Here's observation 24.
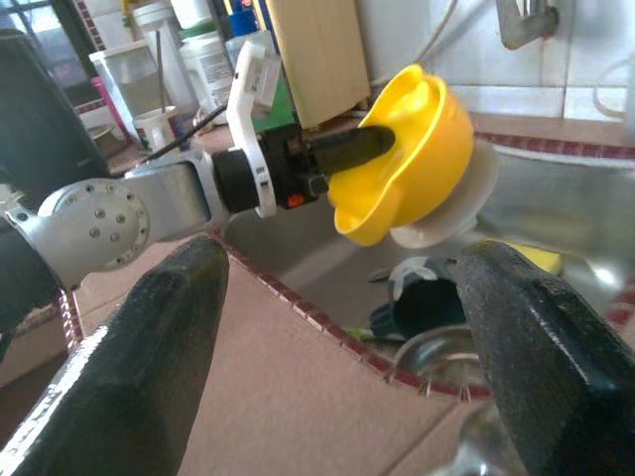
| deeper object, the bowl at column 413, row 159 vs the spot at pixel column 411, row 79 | the spot at pixel column 411, row 79 |
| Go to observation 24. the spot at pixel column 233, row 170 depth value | 26.8 cm |
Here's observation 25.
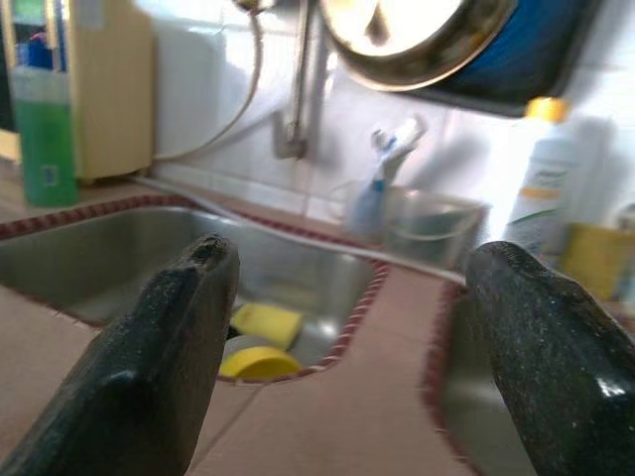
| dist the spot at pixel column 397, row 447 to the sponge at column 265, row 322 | 36.5 cm |
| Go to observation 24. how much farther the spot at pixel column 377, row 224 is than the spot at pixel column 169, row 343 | 16.9 cm |
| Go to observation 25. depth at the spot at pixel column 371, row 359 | 31.9 cm |
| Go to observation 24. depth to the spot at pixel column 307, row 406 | 22.5 cm |
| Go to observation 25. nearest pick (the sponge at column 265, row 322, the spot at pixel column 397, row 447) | the spot at pixel column 397, row 447 |
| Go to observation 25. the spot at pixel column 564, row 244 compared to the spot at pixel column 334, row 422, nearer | the spot at pixel column 334, row 422 |
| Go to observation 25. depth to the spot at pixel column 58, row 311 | 31.7 cm |
